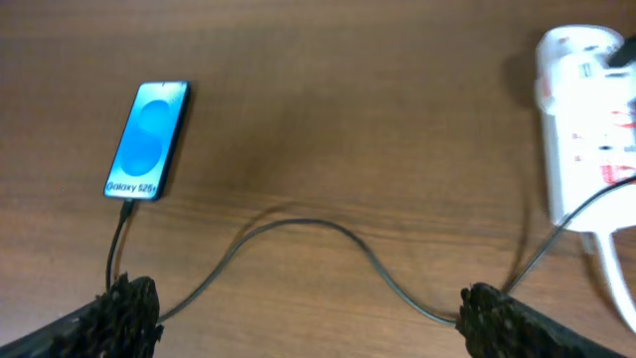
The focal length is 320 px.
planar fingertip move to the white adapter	231 mm to the right, then 25 mm up
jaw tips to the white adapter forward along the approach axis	209 mm
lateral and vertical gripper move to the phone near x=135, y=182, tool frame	212 mm to the left, then 90 mm down
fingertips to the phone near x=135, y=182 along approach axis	266 mm
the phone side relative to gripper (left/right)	left
